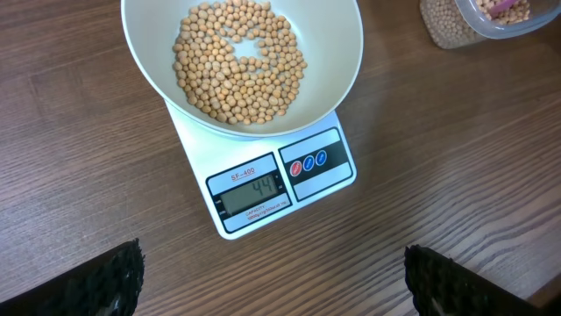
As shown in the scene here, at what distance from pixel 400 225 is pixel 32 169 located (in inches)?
14.18

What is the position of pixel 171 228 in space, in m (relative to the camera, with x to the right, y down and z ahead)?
(-0.101, 0.064, 0.260)

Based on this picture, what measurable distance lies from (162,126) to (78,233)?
0.378 ft

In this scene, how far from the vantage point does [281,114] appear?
0.246m

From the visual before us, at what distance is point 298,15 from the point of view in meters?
0.265

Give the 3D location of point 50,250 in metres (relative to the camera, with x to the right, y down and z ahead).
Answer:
(-0.192, 0.077, 0.234)

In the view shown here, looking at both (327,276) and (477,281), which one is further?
(327,276)

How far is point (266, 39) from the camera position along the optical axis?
25.4cm

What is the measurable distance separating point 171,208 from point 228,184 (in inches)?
2.28

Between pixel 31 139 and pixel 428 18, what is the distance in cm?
43.8

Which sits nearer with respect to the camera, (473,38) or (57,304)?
(57,304)

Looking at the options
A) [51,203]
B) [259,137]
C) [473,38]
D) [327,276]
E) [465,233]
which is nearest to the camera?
[259,137]

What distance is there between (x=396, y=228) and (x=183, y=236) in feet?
0.744

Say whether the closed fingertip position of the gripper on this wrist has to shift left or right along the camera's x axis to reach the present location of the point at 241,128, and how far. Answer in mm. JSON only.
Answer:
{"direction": "left", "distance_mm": 32}

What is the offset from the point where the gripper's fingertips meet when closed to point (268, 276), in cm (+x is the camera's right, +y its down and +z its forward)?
(-1.2, 8.1, 18.2)

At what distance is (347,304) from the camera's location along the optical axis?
293mm

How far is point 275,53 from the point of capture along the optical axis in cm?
25.4

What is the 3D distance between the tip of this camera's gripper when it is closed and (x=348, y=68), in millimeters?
169

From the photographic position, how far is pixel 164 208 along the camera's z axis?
10.26 inches

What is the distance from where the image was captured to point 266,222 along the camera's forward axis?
26.9 cm

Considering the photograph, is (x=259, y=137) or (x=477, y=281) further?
(x=259, y=137)

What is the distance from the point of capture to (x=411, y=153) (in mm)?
336

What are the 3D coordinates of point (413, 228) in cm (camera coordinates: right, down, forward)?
(15.1, 8.0, 32.4)

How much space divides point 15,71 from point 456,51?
0.485 metres

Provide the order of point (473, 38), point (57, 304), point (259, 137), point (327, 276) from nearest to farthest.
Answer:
point (57, 304), point (259, 137), point (327, 276), point (473, 38)

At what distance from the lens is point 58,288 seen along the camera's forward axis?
0.205 ft

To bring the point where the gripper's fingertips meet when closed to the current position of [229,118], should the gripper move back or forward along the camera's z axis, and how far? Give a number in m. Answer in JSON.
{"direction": "forward", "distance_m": 0.140}
